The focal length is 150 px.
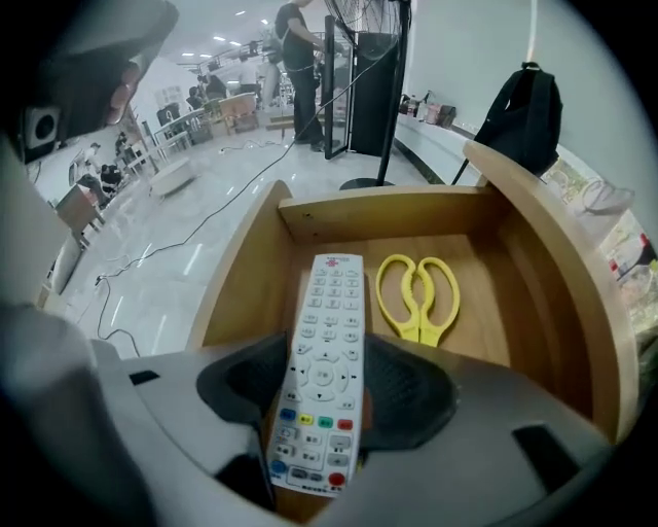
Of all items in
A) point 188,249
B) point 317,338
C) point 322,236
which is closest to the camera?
point 317,338

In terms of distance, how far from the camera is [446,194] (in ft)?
0.423

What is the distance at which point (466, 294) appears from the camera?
0.423 ft

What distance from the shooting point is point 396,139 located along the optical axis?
144.6 centimetres

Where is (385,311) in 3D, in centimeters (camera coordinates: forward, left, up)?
(13.1, -5.2, -4.7)

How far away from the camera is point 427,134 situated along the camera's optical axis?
89.7 cm

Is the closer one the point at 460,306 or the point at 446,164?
the point at 460,306

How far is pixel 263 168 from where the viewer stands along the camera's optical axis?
43.68 inches

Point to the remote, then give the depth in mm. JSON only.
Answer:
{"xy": [327, 354], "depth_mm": 90}

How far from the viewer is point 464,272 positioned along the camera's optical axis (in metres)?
0.143

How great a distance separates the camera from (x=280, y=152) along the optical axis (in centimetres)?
130.4

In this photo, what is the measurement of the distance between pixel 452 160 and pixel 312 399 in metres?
1.208

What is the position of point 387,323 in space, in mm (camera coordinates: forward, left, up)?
(131, -55, -59)

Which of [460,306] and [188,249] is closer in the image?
[460,306]

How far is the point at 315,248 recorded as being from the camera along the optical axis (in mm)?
195

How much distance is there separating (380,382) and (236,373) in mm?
70

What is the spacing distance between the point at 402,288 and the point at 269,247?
135 mm

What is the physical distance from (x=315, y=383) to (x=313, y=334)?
1.23 inches
